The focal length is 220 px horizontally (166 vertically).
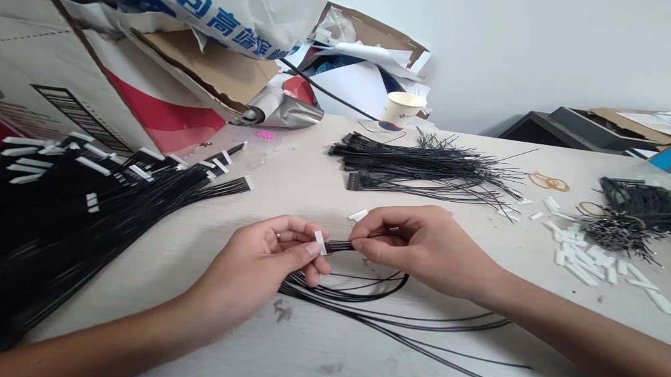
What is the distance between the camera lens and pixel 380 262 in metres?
0.170

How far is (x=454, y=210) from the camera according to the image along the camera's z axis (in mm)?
321

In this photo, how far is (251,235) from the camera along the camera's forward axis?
16.8 cm

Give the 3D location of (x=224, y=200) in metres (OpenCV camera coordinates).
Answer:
(-0.136, 0.020, 0.254)

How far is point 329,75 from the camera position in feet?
1.878

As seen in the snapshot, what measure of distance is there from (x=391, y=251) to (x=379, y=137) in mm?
332

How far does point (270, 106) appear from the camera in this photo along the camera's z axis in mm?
367

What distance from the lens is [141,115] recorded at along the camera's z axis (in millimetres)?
198

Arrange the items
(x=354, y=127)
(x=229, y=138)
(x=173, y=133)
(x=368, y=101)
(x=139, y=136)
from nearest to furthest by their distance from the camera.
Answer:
1. (x=139, y=136)
2. (x=173, y=133)
3. (x=229, y=138)
4. (x=354, y=127)
5. (x=368, y=101)

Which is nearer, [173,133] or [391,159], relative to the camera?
[173,133]

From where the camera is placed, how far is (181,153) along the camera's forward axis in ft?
0.907

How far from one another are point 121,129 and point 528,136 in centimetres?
142.3

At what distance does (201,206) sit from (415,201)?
28.1 cm

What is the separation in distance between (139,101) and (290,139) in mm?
208

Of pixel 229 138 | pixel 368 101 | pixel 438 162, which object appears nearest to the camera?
pixel 229 138

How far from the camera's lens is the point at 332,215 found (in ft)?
0.876

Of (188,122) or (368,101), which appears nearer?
(188,122)

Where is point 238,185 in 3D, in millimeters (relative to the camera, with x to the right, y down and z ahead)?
(-120, -5, 257)

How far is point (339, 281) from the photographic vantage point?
0.711ft

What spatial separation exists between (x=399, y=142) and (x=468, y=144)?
0.450 ft

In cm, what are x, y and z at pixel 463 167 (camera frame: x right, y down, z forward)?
(20.9, -4.7, 37.5)

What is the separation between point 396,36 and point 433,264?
1.034m

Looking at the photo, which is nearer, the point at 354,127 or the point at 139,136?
the point at 139,136
